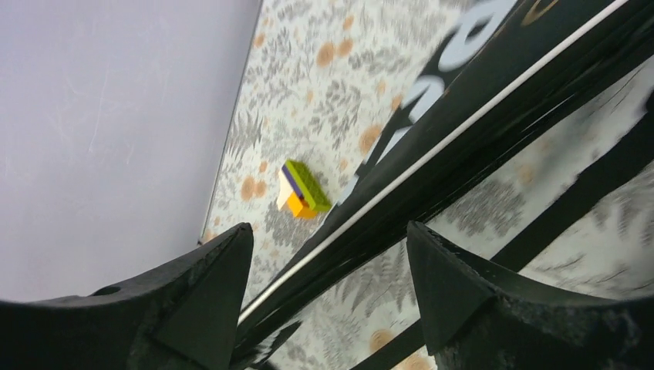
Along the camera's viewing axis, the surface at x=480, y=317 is 7.6 centimetres out.
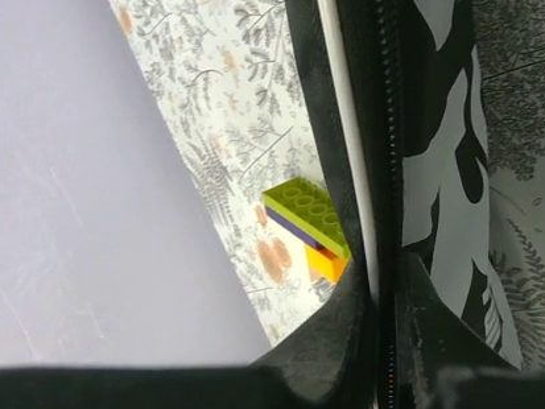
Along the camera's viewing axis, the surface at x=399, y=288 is 11.4 centimetres out.
